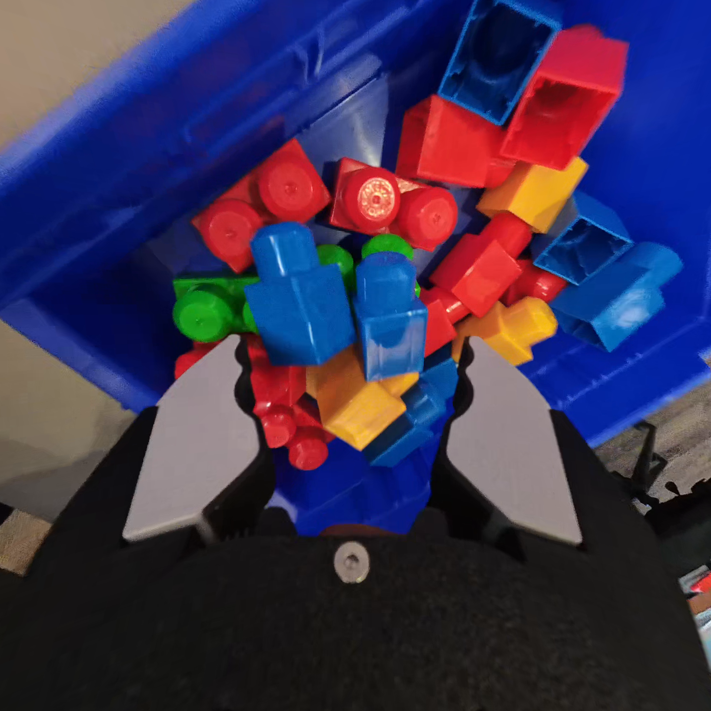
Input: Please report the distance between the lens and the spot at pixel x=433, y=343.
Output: 18.8cm.
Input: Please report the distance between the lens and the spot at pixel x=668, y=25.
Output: 11.6cm.
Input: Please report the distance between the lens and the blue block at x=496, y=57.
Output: 12.8cm.
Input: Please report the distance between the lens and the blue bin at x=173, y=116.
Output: 7.6cm.
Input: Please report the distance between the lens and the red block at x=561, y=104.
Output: 13.5cm.
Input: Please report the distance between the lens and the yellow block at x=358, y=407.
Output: 15.8cm.
